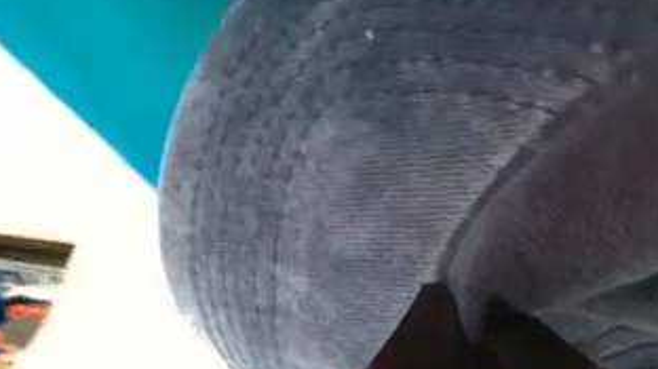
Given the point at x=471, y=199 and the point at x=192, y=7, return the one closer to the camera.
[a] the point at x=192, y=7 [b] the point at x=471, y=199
b
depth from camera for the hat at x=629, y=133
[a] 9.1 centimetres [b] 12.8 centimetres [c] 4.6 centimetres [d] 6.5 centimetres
a
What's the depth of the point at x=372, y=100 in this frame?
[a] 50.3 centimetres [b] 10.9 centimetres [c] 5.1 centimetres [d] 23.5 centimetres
b
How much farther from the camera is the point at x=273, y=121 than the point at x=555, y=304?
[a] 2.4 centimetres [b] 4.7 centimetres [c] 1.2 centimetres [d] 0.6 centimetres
a
